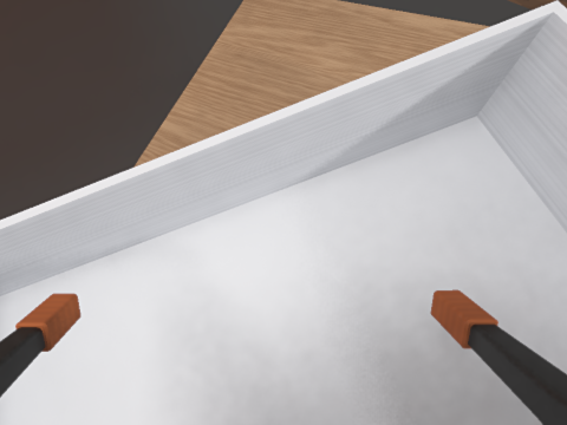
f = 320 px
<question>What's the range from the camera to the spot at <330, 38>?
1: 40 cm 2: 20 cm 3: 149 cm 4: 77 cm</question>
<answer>2</answer>
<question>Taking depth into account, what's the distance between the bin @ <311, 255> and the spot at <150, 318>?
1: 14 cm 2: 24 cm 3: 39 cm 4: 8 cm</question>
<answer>4</answer>
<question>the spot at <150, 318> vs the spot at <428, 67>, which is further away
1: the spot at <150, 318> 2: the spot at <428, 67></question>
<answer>1</answer>
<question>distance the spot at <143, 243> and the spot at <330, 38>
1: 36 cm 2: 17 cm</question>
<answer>2</answer>
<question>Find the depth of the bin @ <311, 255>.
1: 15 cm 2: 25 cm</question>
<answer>1</answer>
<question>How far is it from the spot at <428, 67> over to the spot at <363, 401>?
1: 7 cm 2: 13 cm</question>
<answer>2</answer>
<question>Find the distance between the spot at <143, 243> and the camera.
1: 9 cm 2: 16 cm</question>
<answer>2</answer>
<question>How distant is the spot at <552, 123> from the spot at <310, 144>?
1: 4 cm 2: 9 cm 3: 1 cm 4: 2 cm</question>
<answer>2</answer>
